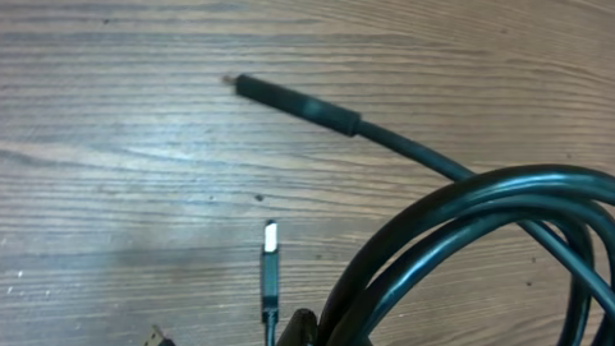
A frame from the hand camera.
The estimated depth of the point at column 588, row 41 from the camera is 0.50 m.
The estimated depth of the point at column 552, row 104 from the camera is 0.46 m.
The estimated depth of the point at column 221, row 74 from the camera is 0.33 m.
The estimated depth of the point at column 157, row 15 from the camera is 0.32 m.
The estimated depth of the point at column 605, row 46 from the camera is 0.51 m.
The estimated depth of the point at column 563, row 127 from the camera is 0.46 m.
